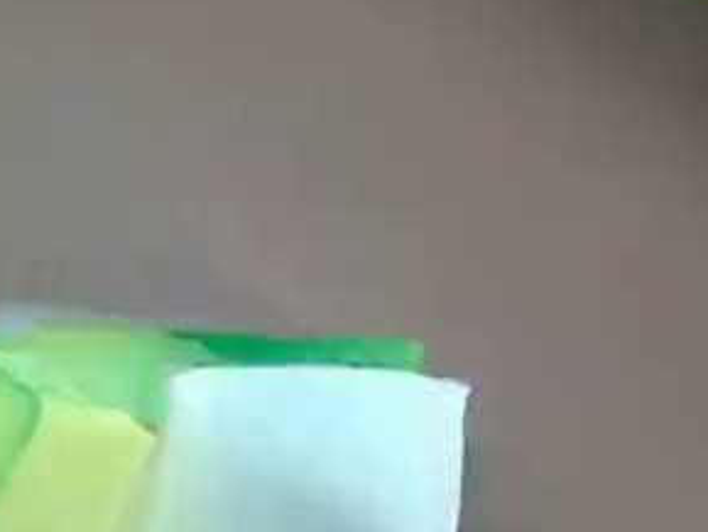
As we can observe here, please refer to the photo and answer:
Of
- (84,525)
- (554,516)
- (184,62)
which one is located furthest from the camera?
(184,62)

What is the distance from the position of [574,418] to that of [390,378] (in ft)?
0.257

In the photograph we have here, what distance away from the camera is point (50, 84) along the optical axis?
25.8 cm

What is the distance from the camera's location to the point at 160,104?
0.849 feet

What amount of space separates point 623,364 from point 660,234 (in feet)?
0.125

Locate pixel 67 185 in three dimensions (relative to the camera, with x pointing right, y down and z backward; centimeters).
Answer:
(-7.4, -2.0, -25.3)

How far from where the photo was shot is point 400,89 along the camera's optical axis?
10.39 inches

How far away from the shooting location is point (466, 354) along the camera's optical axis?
0.249 meters

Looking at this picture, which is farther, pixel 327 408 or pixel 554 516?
pixel 554 516

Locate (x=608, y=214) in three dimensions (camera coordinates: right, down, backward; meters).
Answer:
(0.070, -0.014, -0.260)

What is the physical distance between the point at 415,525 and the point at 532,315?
81 mm

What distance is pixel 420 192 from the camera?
258mm

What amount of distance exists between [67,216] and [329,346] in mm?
94

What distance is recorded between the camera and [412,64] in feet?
0.872

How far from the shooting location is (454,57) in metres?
0.267

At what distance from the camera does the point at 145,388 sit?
7.21 inches

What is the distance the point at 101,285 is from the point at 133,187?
0.089 ft

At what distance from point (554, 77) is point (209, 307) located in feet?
0.375

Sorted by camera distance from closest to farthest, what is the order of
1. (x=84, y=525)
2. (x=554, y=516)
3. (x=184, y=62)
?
(x=84, y=525) → (x=554, y=516) → (x=184, y=62)

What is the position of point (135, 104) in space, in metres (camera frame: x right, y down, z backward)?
(-0.057, -0.042, -0.258)

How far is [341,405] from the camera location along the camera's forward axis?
0.611 ft

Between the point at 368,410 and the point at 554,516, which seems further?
the point at 554,516

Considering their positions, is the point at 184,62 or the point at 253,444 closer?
the point at 253,444
